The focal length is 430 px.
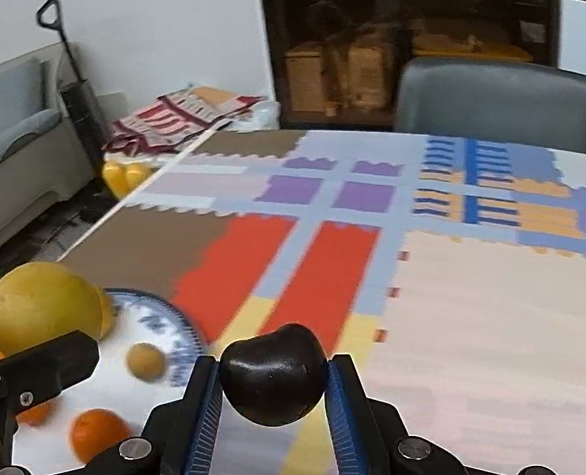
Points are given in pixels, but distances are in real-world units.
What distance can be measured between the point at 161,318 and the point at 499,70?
0.589 metres

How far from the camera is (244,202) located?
480 millimetres

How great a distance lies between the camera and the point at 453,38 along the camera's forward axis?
1.085 m

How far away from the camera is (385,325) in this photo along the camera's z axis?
0.307 meters

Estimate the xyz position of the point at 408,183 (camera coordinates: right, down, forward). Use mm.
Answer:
(132, -63, 480)

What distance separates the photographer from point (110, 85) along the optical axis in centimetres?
182.6

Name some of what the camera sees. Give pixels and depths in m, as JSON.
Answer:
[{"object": "small dark plum", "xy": [275, 384], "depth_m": 0.102}]

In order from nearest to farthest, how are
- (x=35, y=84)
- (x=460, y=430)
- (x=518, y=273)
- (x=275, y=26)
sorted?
(x=460, y=430) → (x=518, y=273) → (x=275, y=26) → (x=35, y=84)

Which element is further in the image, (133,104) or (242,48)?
(133,104)

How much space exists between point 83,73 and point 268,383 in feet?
7.125

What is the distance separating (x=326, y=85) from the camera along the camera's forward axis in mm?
1305

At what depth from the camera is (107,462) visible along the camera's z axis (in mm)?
66

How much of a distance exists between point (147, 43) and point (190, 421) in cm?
189.4

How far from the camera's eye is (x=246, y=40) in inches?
59.86

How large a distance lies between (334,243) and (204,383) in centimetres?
31.1

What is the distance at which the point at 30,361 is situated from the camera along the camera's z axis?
116 millimetres

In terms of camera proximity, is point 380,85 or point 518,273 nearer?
point 518,273

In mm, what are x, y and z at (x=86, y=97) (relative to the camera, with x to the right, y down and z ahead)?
(-895, -620, 1662)
